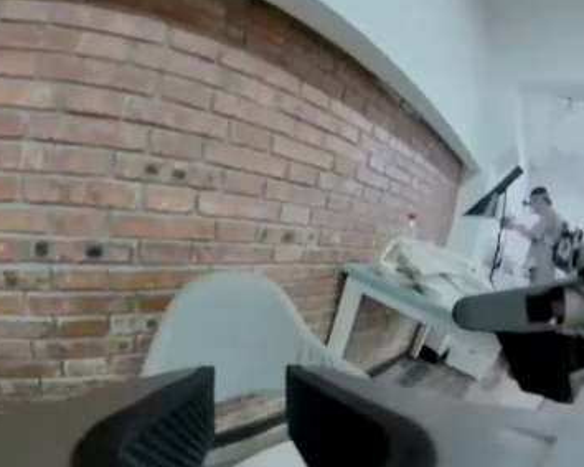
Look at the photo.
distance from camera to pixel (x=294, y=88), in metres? 0.647 metres
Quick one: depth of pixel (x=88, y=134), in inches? 14.4 inches
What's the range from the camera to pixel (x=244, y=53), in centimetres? 53.4 centimetres
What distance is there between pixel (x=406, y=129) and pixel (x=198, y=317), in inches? 44.3 inches
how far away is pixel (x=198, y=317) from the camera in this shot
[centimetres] 39.5 centimetres
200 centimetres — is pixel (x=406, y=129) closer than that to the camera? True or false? true
